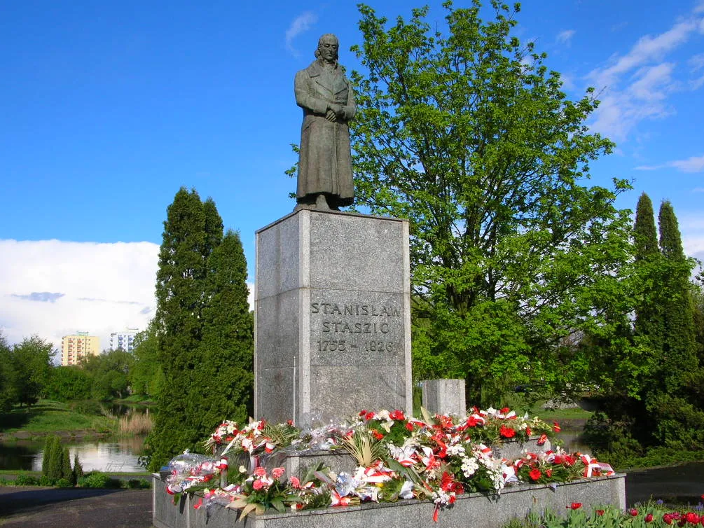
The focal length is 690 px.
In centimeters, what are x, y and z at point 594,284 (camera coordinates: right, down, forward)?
(522, 44, 1477)

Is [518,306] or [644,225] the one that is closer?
[518,306]

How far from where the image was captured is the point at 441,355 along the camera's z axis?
14288 millimetres

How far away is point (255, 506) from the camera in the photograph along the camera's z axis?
5042mm

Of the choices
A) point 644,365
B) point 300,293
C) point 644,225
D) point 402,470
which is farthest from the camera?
point 644,225

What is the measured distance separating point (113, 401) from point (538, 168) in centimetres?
6931

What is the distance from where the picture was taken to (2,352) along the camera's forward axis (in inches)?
1917

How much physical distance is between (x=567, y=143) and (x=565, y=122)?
0.55m

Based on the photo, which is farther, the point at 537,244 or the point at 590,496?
the point at 537,244

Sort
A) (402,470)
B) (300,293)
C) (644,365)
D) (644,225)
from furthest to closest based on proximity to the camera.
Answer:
1. (644,225)
2. (644,365)
3. (300,293)
4. (402,470)

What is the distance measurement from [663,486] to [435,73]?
10425mm

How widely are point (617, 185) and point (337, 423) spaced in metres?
13.0

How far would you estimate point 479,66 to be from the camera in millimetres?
16959

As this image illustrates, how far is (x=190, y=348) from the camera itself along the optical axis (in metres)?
23.0

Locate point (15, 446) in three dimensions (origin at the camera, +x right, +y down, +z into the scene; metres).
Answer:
(-16.73, 9.06, 34.10)

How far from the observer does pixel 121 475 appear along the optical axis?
18828 millimetres

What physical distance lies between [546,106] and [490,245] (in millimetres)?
3600

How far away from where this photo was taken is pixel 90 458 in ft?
87.2

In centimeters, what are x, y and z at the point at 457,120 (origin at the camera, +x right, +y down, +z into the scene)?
(241, -329, 1575)

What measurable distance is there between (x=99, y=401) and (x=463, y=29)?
2321 inches

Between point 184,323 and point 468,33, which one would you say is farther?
point 184,323

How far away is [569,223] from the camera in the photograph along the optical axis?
16.8 meters

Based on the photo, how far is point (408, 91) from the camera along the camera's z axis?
1645 centimetres
